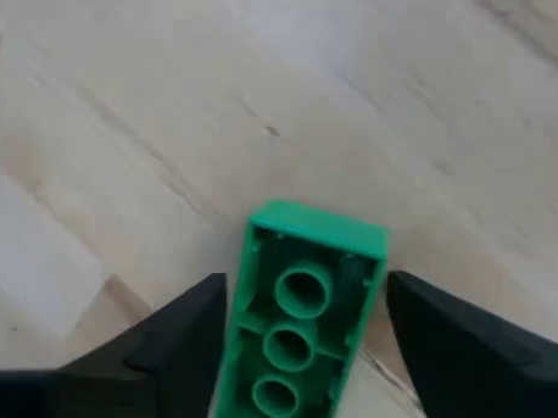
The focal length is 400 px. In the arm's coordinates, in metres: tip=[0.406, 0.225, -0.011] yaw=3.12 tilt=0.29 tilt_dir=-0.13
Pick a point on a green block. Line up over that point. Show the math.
Green block: at (301, 323)
Spot straight below the gripper: (316, 287)
Gap right in the image ≈ 0.001 m
Gap up in the image ≈ 0.003 m
Image right, in the arm's axes = (cos(yaw), sin(yaw)) = (cos(3.12), sin(3.12)) = (-1.000, 0.022)
Image up, in the arm's axes = (-sin(yaw), cos(yaw)) = (-0.022, -1.000)
Move = gap right × image right + gap up × image up = 0.001 × (-1.000, 0.022) + 0.003 × (-0.022, -1.000) = (-0.001, -0.003) m
Target = tip + move = (0.406, 0.225) + (-0.001, -0.003) = (0.405, 0.222) m
Length of the move = √((-0.001)² + (-0.003)²) = 0.003 m
Lined up before the move (within 0.02 m)? 0.003 < 0.02, so yes
